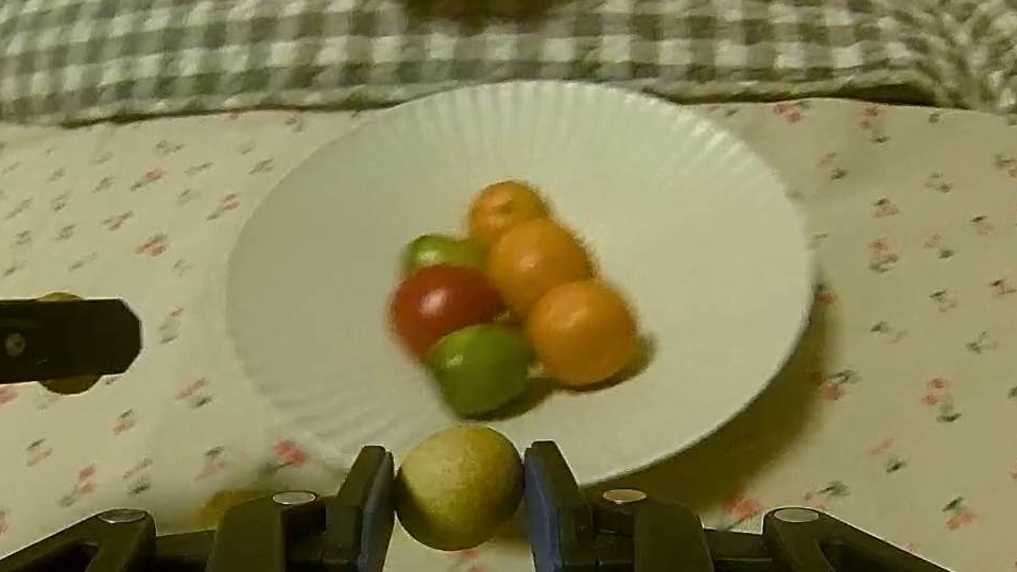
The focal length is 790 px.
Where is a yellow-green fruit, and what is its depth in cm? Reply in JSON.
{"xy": [460, 485], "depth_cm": 12.8}
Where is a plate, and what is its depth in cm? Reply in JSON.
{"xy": [622, 135], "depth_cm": 33.2}
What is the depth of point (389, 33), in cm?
41.8
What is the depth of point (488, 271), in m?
0.279
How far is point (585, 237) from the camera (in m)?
0.323
